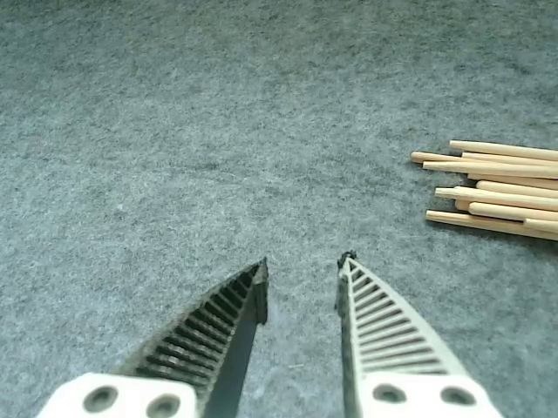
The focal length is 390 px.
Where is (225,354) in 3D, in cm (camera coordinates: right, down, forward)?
(-1.2, 3.3, 8.8)

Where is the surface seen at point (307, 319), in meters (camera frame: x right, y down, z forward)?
(0.012, 0.050, 0.175)

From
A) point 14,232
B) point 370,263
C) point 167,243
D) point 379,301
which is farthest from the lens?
point 14,232

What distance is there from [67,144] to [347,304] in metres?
0.235

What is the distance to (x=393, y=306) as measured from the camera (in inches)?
3.99

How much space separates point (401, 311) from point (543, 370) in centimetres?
9.4

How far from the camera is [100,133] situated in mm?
262

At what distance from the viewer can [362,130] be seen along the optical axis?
22.3 centimetres

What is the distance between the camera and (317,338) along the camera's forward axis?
0.170 m

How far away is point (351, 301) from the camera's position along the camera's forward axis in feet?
0.336

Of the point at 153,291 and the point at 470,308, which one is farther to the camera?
the point at 153,291

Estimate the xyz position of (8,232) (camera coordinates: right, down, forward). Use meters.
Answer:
(-0.161, 0.015, 0.234)

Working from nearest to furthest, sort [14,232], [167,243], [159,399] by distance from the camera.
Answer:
[159,399] < [167,243] < [14,232]

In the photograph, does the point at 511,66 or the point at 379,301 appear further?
the point at 511,66

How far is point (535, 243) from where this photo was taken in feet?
0.569

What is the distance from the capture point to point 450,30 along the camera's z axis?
0.249 m

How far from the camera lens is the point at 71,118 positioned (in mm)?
275

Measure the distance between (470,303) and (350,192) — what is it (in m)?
0.075

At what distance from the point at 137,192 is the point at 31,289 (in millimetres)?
74

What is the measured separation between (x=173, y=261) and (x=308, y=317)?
7.6 centimetres

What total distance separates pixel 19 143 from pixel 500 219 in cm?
29.8

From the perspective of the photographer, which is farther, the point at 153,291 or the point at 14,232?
the point at 14,232

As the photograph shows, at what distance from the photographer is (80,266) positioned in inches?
8.35
